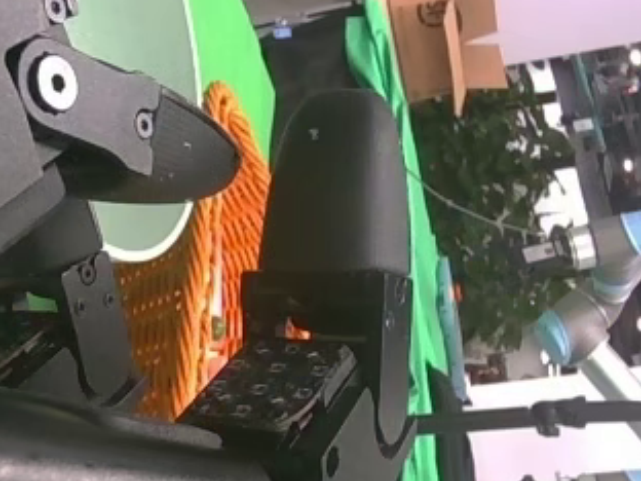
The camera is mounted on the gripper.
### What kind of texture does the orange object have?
A woven, wicker-like texture

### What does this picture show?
A black robot gripper is close to the camera, with an orange basket and a pale green round object beside it, and leafy greenery and a robot arm in the background.

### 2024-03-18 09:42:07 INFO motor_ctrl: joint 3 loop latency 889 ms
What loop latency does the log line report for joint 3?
889 ms

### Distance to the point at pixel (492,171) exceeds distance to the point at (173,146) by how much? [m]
4.441m.

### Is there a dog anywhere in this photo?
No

